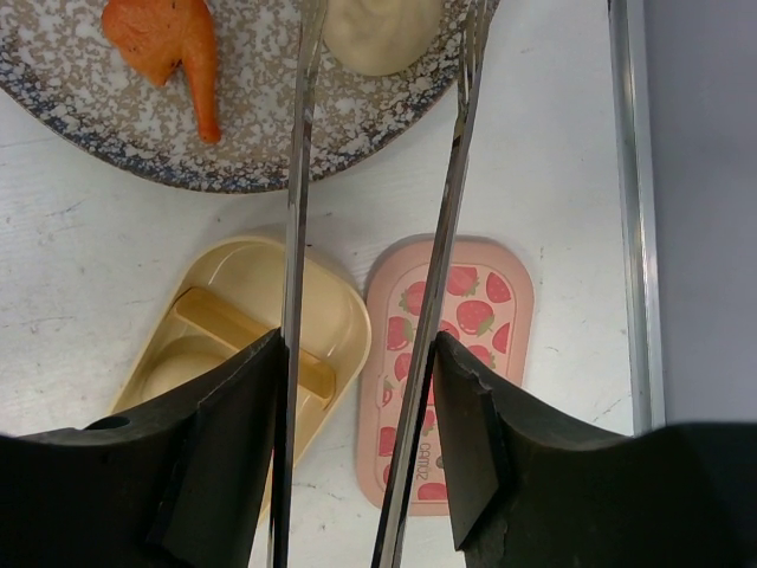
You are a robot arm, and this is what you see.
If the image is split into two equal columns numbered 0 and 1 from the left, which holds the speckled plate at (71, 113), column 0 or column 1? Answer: column 0
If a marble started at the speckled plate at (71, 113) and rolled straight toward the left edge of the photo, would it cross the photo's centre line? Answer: no
